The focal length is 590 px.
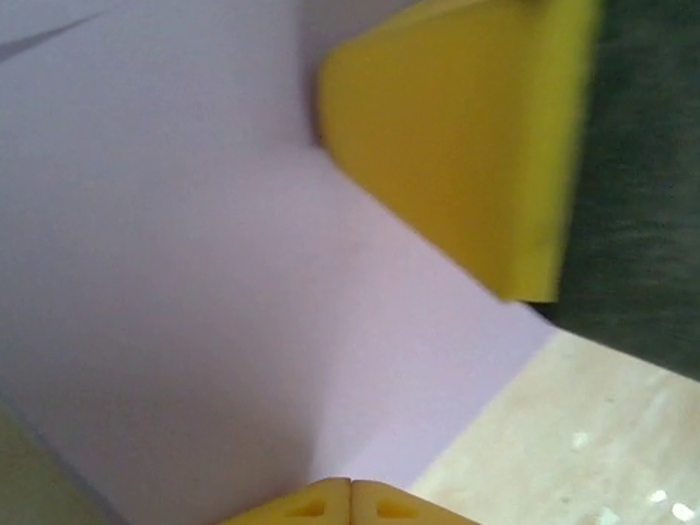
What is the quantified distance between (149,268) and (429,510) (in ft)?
0.160

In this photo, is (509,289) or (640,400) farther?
(640,400)

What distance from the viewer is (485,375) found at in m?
0.123

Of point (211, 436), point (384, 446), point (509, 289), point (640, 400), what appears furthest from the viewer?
point (640, 400)

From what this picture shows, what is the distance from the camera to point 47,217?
0.218 feet

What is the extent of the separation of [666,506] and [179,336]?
0.202 m

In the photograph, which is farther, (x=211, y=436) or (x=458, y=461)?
(x=458, y=461)

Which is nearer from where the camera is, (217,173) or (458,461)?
(217,173)

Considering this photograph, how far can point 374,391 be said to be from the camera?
4.09 inches

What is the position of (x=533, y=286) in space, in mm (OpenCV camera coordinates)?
(20, 3, 64)

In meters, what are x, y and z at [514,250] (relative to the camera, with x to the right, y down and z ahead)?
(0.017, -0.001, 0.062)

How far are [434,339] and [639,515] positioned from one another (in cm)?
13.5

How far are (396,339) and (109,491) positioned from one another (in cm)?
5.2

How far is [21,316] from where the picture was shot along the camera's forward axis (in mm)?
67

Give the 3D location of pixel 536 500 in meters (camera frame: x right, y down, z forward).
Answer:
(0.048, 0.061, 0.148)

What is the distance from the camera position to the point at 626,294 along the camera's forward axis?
0.203 feet

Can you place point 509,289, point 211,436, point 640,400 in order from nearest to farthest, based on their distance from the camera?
point 509,289 → point 211,436 → point 640,400

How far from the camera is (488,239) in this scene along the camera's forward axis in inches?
2.53

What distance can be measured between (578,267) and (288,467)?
0.058m

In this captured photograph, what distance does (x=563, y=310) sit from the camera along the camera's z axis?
0.211 feet

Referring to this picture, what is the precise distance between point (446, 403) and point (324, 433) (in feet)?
0.098

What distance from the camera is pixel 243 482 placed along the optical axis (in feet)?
0.295

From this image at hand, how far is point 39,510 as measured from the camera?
7.2cm
